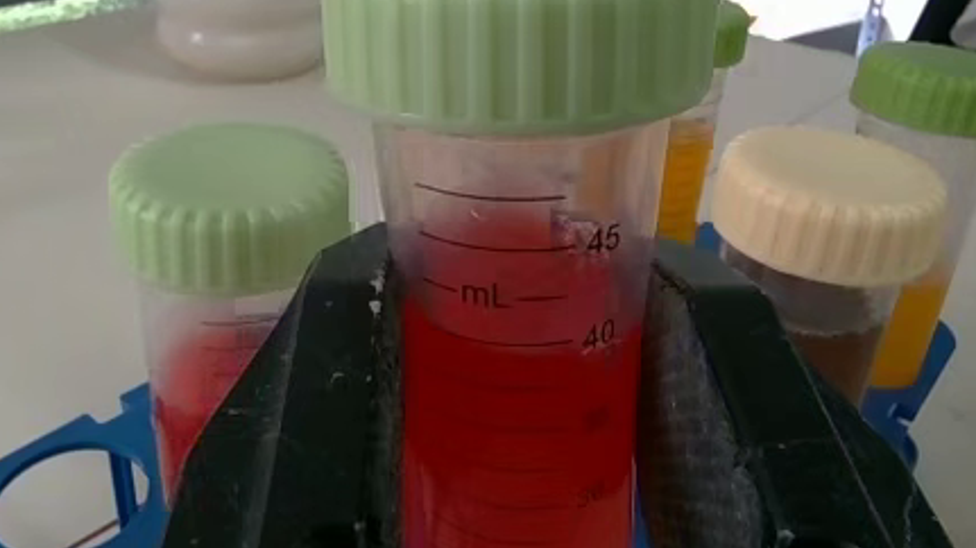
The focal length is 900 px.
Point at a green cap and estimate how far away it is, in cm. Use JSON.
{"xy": [517, 26], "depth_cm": 6.2}
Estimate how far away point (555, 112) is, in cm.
6.4
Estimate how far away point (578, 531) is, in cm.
8.5
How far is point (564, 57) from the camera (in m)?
0.063
